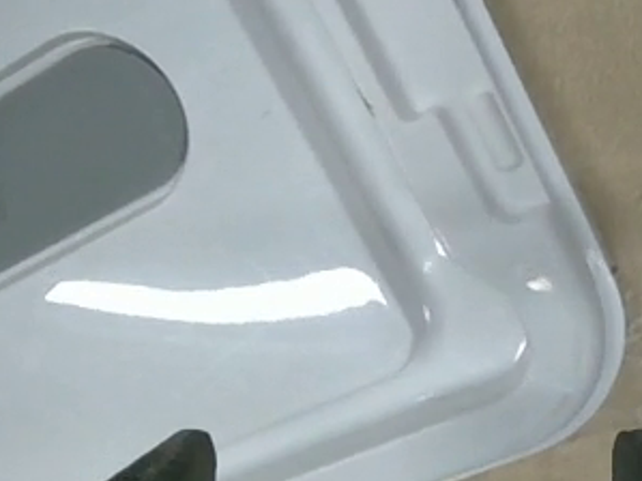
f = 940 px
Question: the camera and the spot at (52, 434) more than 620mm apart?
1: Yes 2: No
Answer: 2: No

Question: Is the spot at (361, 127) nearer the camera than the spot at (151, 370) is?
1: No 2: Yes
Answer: 2: Yes

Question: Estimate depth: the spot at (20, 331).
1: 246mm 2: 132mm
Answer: 1: 246mm

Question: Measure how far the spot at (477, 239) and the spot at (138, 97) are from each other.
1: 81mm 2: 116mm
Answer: 1: 81mm

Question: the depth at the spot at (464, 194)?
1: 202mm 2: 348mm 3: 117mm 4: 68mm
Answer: 1: 202mm

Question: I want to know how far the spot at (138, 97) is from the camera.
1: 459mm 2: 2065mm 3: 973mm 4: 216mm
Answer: 4: 216mm

